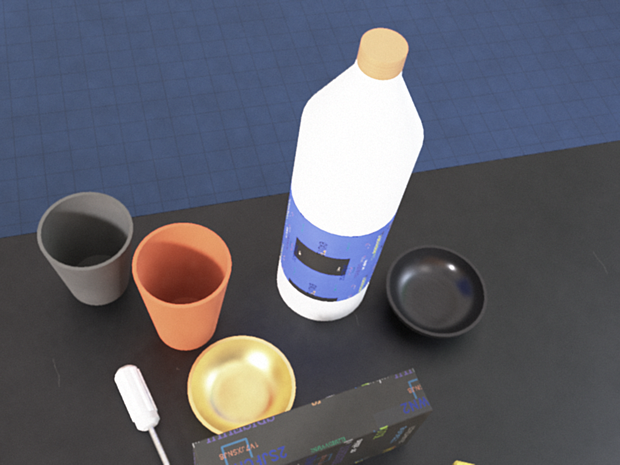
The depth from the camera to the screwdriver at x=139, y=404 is 61.0 cm.
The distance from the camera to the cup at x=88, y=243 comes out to 68.1 cm.
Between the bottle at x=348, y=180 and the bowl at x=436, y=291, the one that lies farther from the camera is the bowl.
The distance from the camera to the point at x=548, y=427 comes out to 66.1 cm.
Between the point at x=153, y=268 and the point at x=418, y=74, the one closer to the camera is the point at x=153, y=268.
